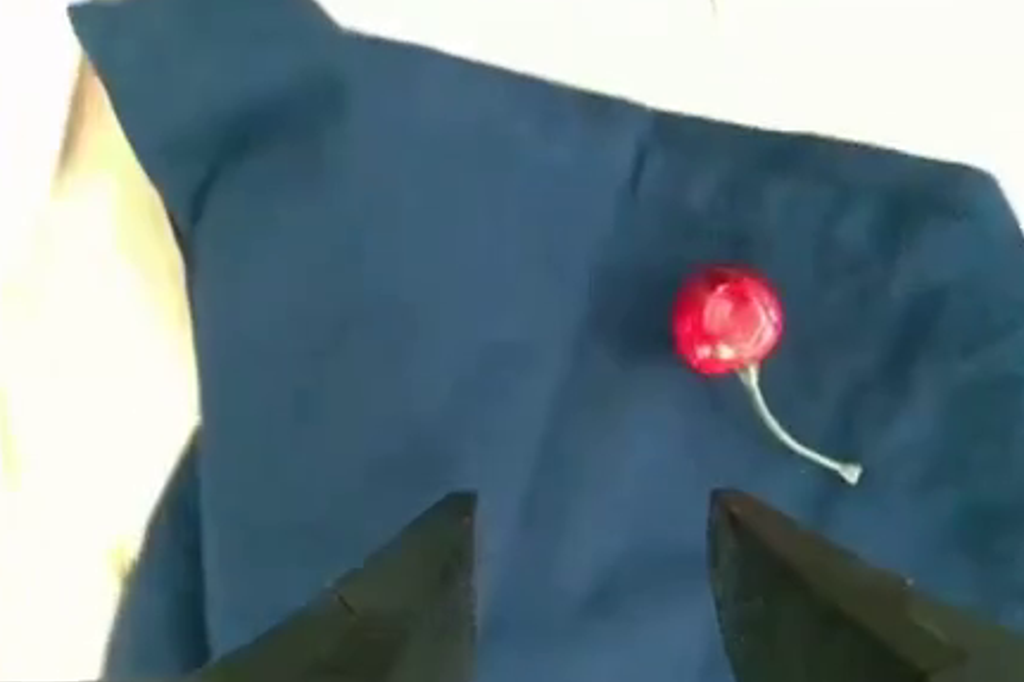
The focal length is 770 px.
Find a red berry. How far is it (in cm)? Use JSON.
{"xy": [730, 314], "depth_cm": 15.2}
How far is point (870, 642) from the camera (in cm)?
6.4
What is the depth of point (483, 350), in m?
0.165
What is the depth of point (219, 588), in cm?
15.9
